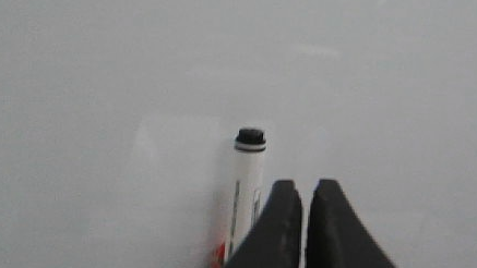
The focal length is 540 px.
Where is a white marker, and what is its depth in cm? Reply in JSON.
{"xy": [250, 144], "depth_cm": 25.4}
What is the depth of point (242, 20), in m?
0.265
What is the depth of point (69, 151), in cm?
24.4
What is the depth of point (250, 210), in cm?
25.5
